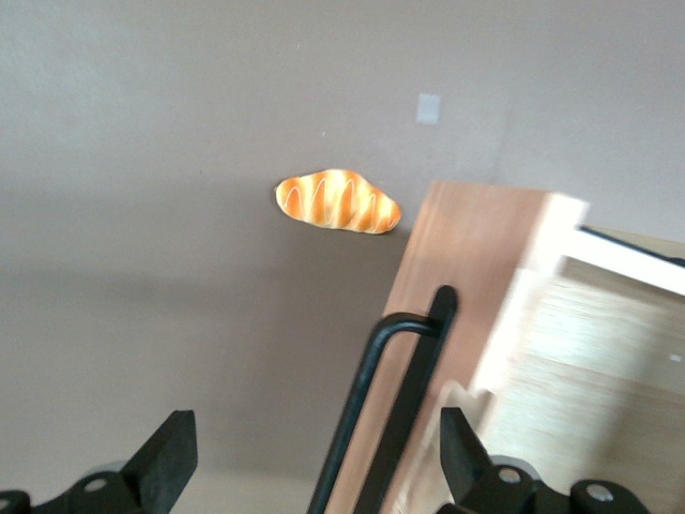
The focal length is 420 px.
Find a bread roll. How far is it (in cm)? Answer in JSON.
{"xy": [337, 202], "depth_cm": 42.4}
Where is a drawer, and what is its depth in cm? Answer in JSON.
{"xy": [599, 354], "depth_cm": 30.4}
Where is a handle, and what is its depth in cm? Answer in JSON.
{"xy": [401, 397], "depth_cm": 22.1}
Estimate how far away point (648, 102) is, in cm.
48.8
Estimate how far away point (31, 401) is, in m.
0.457
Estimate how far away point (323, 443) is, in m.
0.522
